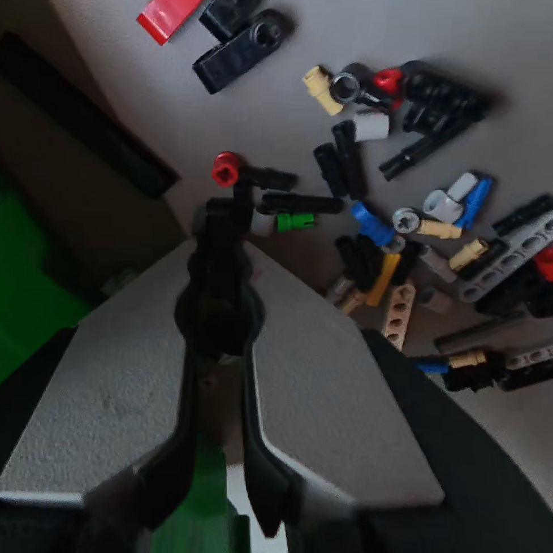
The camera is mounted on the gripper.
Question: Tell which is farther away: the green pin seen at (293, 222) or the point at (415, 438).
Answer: the green pin seen at (293, 222)

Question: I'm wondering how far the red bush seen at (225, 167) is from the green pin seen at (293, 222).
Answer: 2.9cm

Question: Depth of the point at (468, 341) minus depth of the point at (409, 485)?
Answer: 11.5cm

